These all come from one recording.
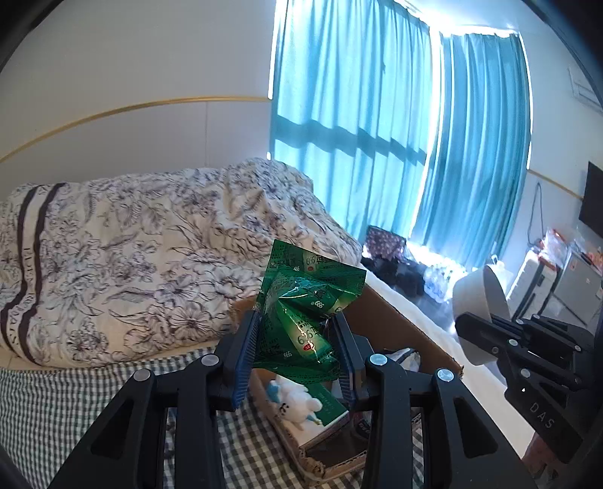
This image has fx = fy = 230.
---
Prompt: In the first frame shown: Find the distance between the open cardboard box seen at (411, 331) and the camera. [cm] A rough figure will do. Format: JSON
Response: {"estimate_cm": 30}

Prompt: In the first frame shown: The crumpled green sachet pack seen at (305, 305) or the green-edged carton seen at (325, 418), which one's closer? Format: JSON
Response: {"estimate": "crumpled green sachet pack"}

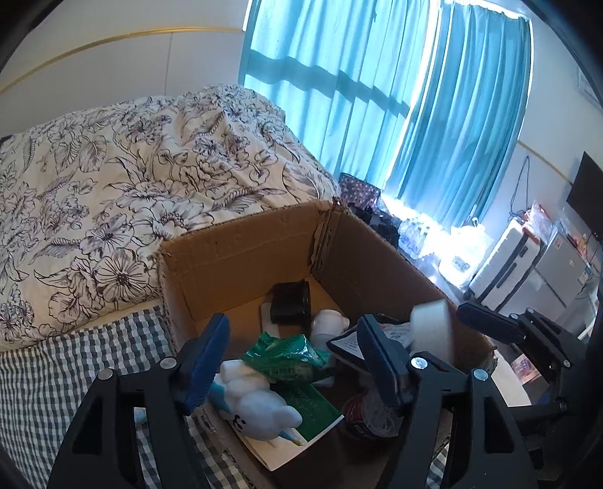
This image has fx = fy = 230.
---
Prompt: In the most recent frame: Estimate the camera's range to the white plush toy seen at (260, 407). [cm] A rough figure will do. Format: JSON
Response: {"estimate_cm": 12}

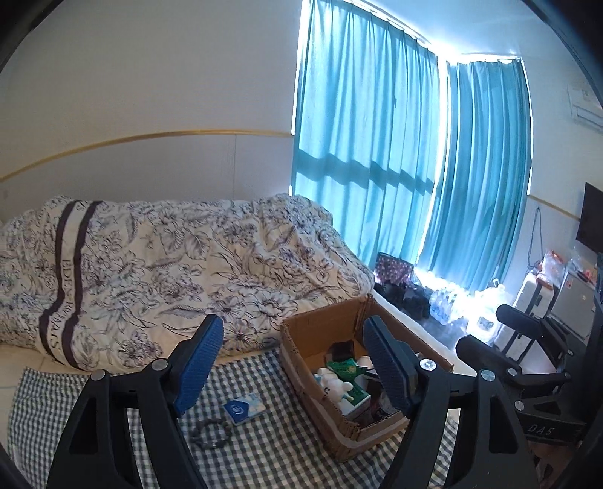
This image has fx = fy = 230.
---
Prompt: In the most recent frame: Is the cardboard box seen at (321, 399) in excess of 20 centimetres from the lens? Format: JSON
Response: {"estimate": true}

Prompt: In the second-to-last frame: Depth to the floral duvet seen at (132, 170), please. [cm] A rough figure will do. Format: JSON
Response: {"estimate_cm": 36}

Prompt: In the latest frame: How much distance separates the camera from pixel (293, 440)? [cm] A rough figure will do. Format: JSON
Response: {"estimate_cm": 33}

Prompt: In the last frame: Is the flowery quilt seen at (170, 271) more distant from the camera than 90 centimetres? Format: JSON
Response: {"estimate": false}

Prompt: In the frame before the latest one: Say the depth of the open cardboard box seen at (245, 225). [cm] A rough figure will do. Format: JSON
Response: {"estimate_cm": 24}

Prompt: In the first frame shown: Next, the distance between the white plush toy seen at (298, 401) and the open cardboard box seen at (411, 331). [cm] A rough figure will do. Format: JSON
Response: {"estimate_cm": 19}

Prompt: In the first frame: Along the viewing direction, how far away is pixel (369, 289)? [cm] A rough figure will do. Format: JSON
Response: {"estimate_cm": 37}

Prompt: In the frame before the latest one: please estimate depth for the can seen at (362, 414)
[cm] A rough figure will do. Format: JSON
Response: {"estimate_cm": 17}

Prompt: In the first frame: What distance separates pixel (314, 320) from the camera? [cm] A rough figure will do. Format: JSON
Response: {"estimate_cm": 10}

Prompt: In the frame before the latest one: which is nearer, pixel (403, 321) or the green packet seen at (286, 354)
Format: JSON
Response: {"estimate": "green packet seen at (286, 354)"}

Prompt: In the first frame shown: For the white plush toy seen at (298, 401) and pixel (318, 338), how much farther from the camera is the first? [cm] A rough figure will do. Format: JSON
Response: {"estimate_cm": 12}

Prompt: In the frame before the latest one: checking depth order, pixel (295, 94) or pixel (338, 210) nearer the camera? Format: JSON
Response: {"estimate": "pixel (338, 210)"}

